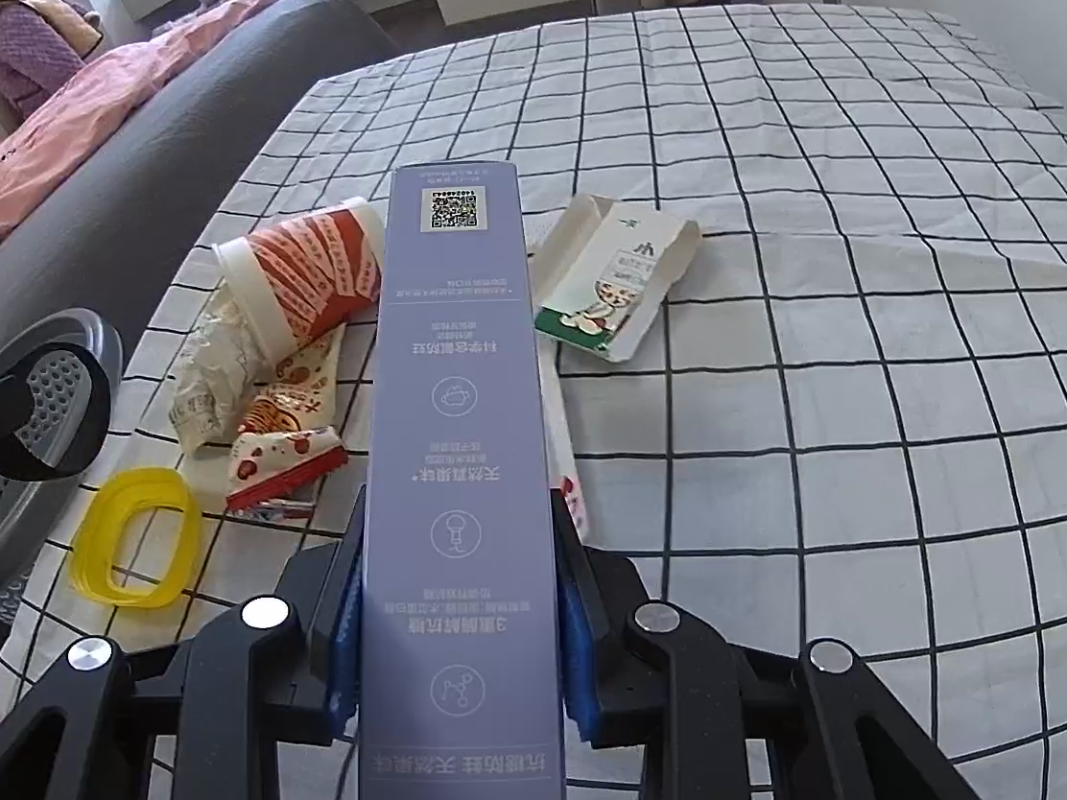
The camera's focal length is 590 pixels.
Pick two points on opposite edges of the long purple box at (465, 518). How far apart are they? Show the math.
Physical size ~ 3.0 cm
Opposite edges: (367, 518), (549, 518)
Size in the image = 549 - 367 = 182 px
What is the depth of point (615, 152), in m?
0.343
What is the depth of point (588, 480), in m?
0.209
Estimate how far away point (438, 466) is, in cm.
10.0
